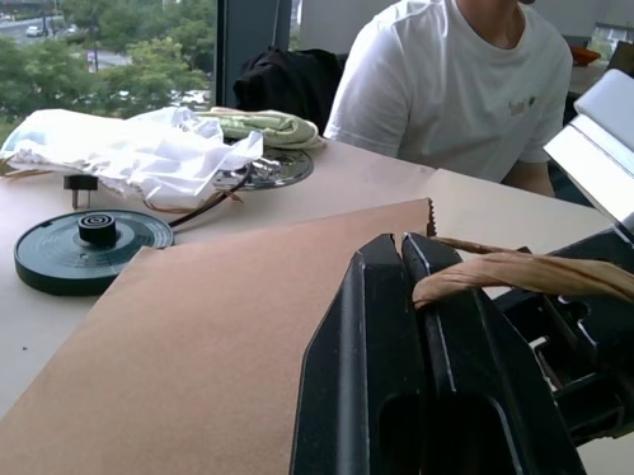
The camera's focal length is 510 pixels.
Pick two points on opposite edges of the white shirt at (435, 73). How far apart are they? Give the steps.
True size ≈ 39.3 cm
Opposite edges: (353, 49), (563, 112)
Size in the image = √((563 - 353)² + (112 - 49)²) = 219 px
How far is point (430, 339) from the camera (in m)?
0.064
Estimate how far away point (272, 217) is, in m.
0.514
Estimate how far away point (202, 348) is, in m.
0.172
